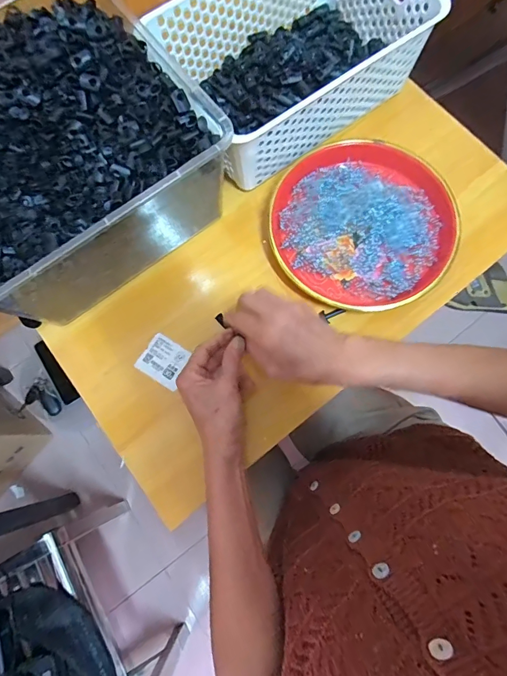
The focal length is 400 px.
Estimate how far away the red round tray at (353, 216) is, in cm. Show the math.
Edges: (269, 226), (459, 226)
True span ≈ 23.4 cm
Apparent span = 459 − 269 = 190 px
Distance from the camera = focal length × true span ÷ apparent span = 400 × 23.4 ÷ 190 = 49.3 cm
